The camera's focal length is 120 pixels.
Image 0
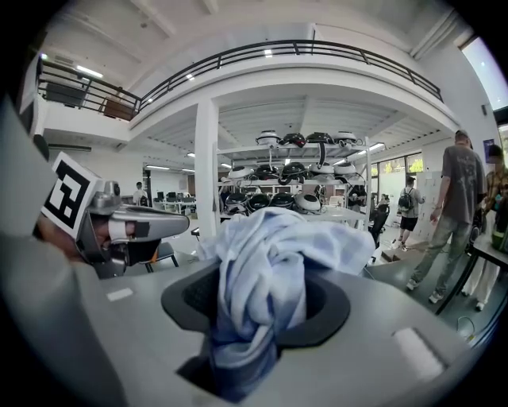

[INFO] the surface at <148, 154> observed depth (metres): 3.5
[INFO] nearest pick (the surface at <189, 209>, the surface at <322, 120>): surface at <322, 120>
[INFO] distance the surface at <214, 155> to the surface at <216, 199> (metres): 0.6
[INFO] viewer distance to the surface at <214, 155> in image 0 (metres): 1.5
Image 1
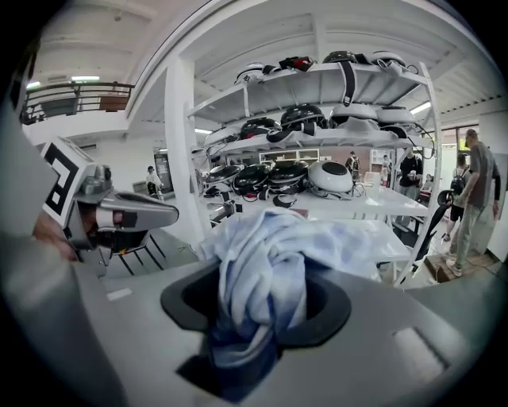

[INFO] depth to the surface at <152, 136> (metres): 3.2
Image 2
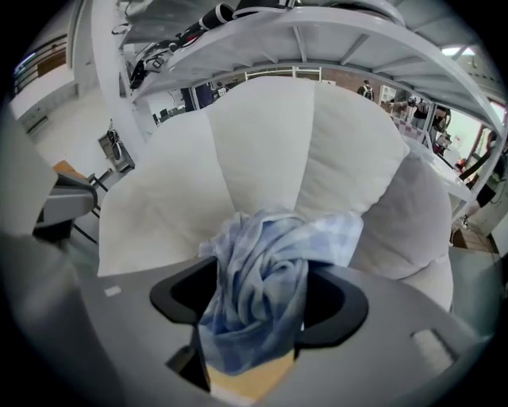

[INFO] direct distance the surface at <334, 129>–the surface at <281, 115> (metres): 0.1
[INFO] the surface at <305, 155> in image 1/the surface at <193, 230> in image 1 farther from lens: surface at <305, 155> in image 1
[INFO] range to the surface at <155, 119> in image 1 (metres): 2.2
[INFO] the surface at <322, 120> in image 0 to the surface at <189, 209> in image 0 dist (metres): 6.3
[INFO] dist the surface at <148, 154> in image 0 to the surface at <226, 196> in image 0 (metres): 4.4
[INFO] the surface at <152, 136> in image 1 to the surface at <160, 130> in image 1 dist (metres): 0.7
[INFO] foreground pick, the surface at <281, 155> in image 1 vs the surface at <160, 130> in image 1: surface at <160, 130> in image 1
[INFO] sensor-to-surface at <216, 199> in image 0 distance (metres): 1.5
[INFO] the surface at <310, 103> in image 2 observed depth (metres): 0.2
